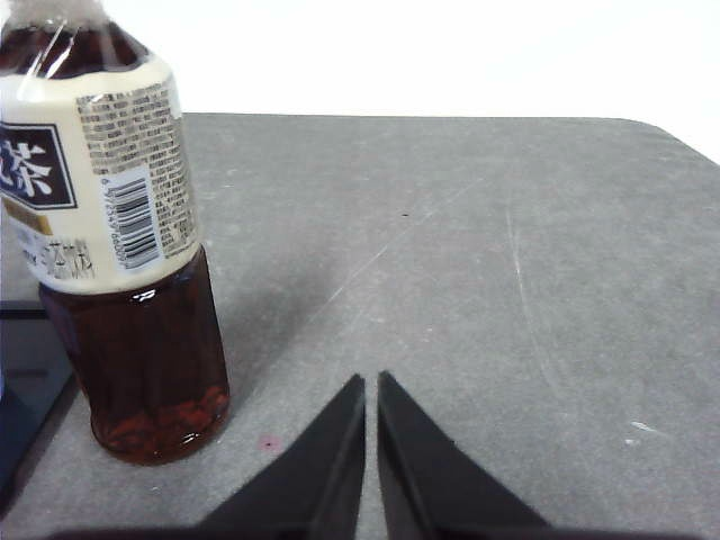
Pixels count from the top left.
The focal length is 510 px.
the spot at column 411, row 108 depth value (inches)	26.8
direct distance the spot at column 214, row 27–the spot at column 182, row 152 (inches)	20.2
depth to the spot at column 311, row 181 (inches)	19.9
